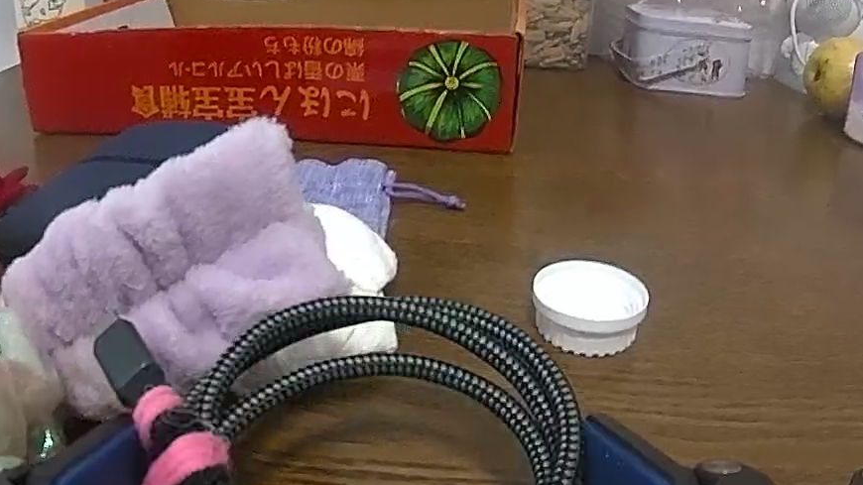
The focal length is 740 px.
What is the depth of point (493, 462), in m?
0.20
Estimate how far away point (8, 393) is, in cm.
17.2
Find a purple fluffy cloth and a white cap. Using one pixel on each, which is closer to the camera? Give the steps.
Purple fluffy cloth: pixel (184, 240), depth ≈ 18.4 cm
White cap: pixel (591, 304), depth ≈ 25.1 cm
Depths: 18.4 < 25.1
Closer to the camera: purple fluffy cloth
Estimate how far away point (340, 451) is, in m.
0.21
